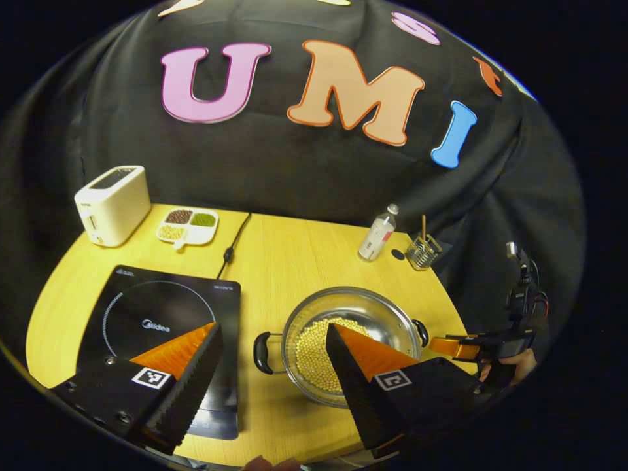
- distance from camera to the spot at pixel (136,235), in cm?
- 39 centimeters
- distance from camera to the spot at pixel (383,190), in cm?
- 63 centimeters
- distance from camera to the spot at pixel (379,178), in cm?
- 60 centimeters
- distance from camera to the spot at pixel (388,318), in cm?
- 36 centimeters
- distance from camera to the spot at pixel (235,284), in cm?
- 35 centimeters
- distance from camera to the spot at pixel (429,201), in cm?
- 69 centimeters
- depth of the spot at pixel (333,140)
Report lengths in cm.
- 50 centimeters
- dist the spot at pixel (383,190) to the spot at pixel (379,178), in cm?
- 5 centimeters
